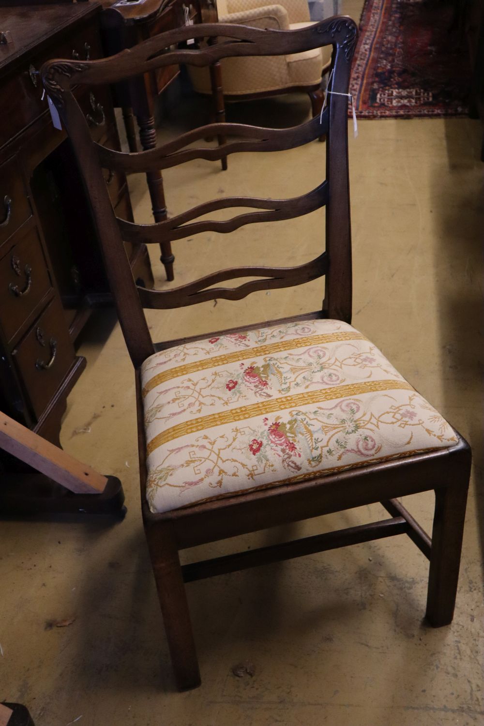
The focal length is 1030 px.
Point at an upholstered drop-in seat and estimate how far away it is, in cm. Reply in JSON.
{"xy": [276, 411], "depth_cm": 155.1}
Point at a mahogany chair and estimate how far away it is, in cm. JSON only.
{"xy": [265, 373], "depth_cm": 163.2}
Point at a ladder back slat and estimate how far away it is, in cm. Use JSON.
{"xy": [213, 154], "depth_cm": 165.4}
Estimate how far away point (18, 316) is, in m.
1.950
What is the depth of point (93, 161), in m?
1.628
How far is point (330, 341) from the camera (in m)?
1.692
